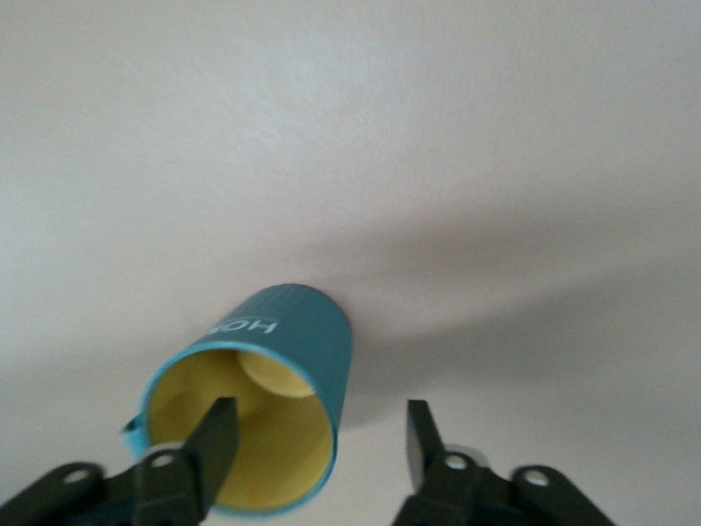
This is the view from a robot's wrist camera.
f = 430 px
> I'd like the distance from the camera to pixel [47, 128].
10.1 inches
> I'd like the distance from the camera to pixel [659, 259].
9.2 inches
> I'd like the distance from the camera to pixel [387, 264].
9.9 inches
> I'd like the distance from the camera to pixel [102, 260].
10.7 inches
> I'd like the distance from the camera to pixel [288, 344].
6.8 inches
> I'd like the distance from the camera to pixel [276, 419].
9.1 inches
